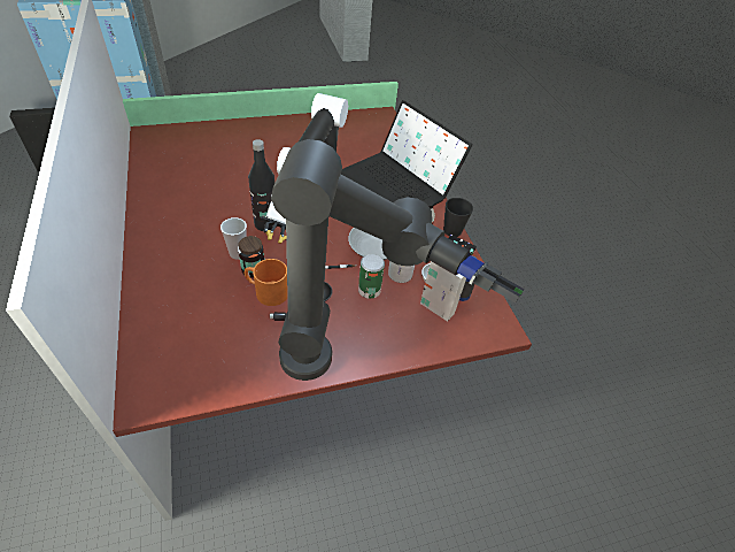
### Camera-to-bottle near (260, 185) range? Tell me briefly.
The depth at the bottle near (260, 185) is 1.44 metres.

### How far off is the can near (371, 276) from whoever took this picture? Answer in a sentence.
The can near (371, 276) appears at a camera distance of 1.34 metres.

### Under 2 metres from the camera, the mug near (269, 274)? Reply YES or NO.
YES

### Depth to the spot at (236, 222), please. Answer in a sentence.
Along the camera's viewing axis, the spot at (236, 222) is 1.45 metres out.

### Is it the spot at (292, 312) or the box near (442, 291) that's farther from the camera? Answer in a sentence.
Ranking the spot at (292, 312) and the box near (442, 291) by depth, the farther comes out as the box near (442, 291).

